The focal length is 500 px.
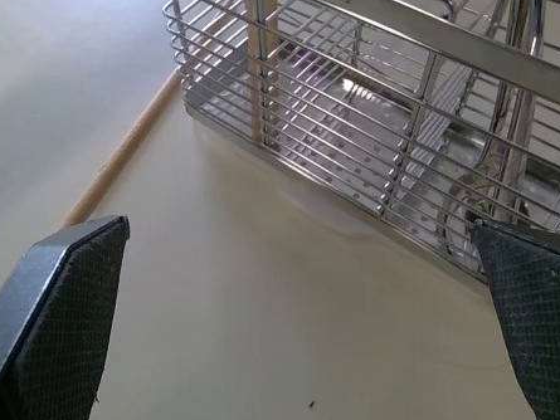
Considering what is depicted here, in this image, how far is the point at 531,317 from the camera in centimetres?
8.6

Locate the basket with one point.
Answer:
(359, 88)

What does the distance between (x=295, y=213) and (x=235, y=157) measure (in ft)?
0.179

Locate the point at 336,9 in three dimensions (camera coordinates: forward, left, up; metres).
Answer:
(0.167, -0.019, 0.067)

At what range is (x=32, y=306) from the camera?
62 mm

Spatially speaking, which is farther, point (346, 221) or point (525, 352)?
point (346, 221)

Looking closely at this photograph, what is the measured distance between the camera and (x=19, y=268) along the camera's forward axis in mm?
69

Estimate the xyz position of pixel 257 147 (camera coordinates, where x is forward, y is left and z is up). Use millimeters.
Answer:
(302, 14, 38)

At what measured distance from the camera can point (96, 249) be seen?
0.268 ft

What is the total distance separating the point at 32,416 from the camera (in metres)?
0.058

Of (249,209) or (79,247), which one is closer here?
(79,247)

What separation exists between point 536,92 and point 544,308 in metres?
0.090

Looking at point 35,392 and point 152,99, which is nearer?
point 35,392

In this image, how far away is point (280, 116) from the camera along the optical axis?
27.3cm

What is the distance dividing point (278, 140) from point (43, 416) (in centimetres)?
25.2

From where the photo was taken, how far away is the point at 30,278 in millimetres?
67

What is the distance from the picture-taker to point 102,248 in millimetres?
85

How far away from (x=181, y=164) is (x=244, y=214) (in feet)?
0.178
